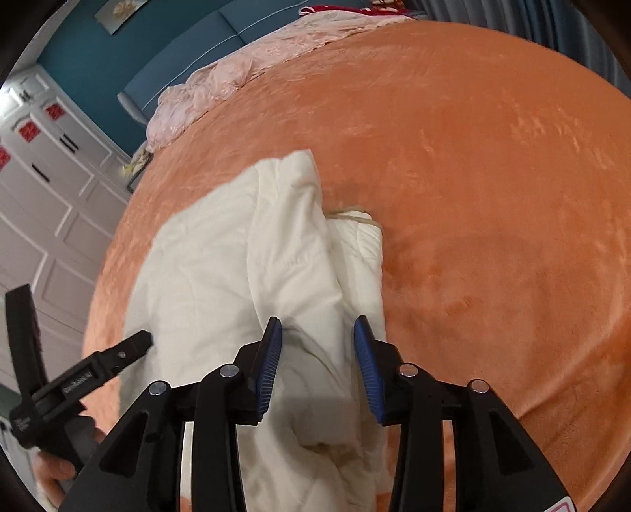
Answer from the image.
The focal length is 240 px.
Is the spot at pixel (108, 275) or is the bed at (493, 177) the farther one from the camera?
The spot at pixel (108, 275), by depth.
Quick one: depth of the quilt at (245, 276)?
Roughly 15.1 centimetres.
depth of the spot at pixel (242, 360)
Roughly 8.4 centimetres from the viewpoint.
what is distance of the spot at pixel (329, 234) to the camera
The spot at pixel (329, 234) sits about 14.5 centimetres away.
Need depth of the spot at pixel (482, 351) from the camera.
It's 12.0 centimetres away.
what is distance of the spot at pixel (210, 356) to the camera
It's roughly 13.2 centimetres from the lens.
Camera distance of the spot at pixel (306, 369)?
The depth is 10.8 centimetres.
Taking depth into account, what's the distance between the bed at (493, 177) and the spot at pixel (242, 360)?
approx 23.8 centimetres
